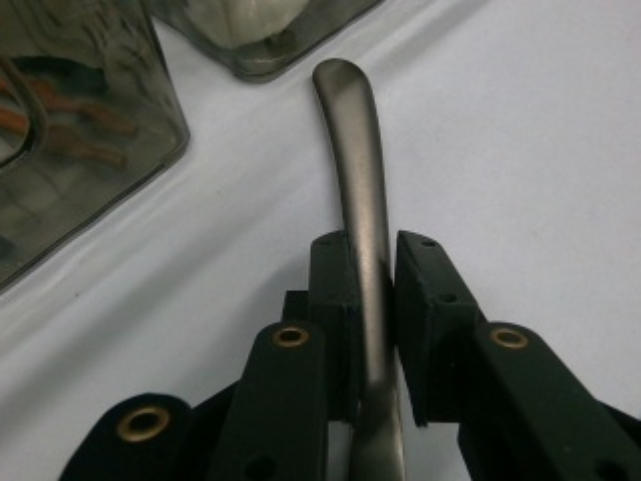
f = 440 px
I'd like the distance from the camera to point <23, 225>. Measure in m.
0.103 m.
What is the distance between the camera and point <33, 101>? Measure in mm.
89 mm.
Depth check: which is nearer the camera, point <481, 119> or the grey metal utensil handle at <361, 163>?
The grey metal utensil handle at <361, 163>.
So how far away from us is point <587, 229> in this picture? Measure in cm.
12.1 cm.
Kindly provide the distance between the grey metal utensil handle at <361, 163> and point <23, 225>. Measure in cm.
8.3 cm.
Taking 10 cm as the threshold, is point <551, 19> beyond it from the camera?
Yes.
